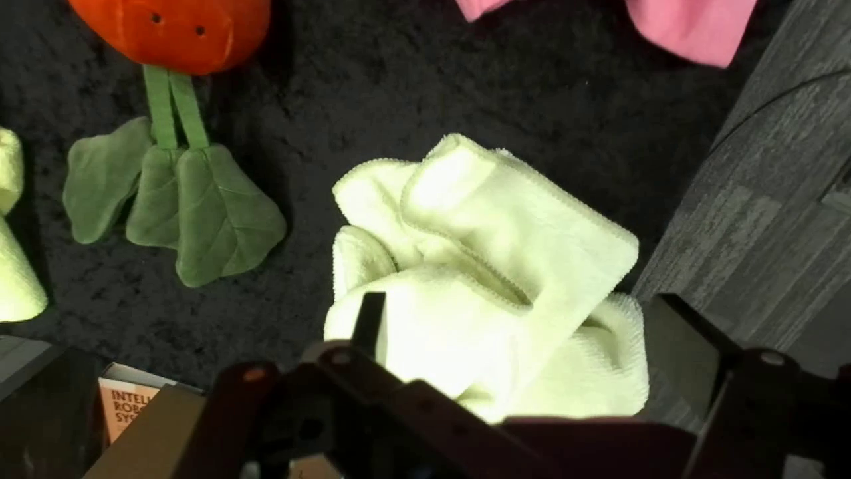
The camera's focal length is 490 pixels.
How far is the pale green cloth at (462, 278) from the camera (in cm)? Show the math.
Physical size ≈ 16.5 cm
Edge pixels: (333, 285), (628, 270)
Size in pixels = √((628 - 333)² + (285 - 270)²) = 295 px
Depth = focal length × physical size / size in pixels = 490 × 16.5 / 295 = 27.4 cm
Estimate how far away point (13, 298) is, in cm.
32.9
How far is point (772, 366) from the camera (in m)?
0.111
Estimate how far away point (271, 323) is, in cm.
33.9
